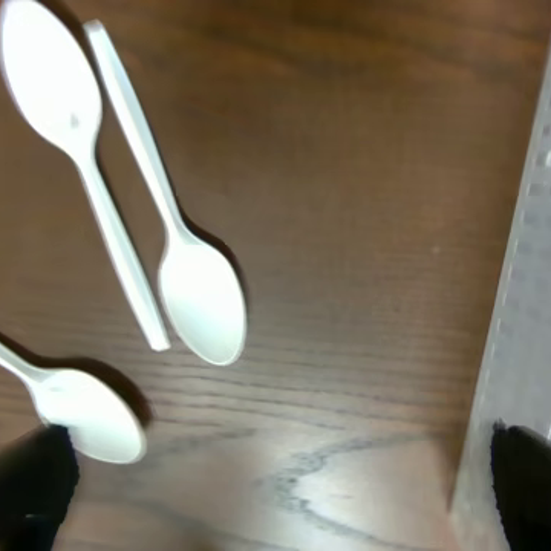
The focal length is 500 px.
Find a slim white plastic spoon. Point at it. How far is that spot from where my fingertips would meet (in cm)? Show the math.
Where the fingertips would meet: at (272, 452), depth: about 9.5 cm
Slim white plastic spoon: at (201, 290), depth: about 24.1 cm
Forward = object depth - fingertip depth = 24.1 - 9.5 = 14.6 cm
Right of the fingertips: about -3.6 cm
Down from the fingertips: about -2.7 cm
Distance = sqrt(forward^2 + right^2 + down^2) = sqrt(14.6^2 + (-3.6)^2 + (-2.7)^2) = 15.3 cm
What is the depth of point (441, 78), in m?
0.239
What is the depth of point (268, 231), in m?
0.248
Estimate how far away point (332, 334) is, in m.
0.258
